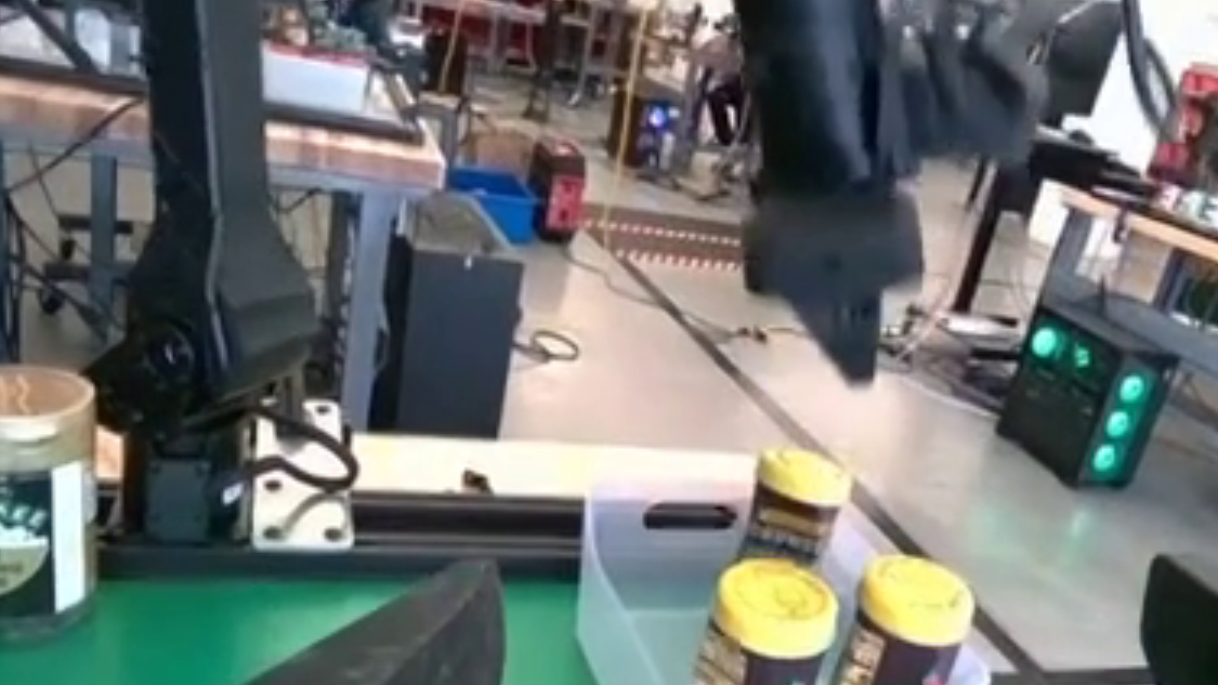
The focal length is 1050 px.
(1) What's the camera depth reading for the yellow-lidded spice jar at <17, 407>?
[1] 30.0 cm [2] 64.2 cm [3] 94.0 cm [4] 43.9 cm
Solution: 4
(2) Measure the width of the yellow lid at <774, 602> from the image.
[1] 8.5 cm [2] 15.0 cm [3] 4.9 cm
Solution: 3
(3) How far does the camera sit from the yellow lid at <774, 602>?
[1] 41.7 cm [2] 19.2 cm [3] 4.1 cm [4] 8.9 cm
Solution: 1
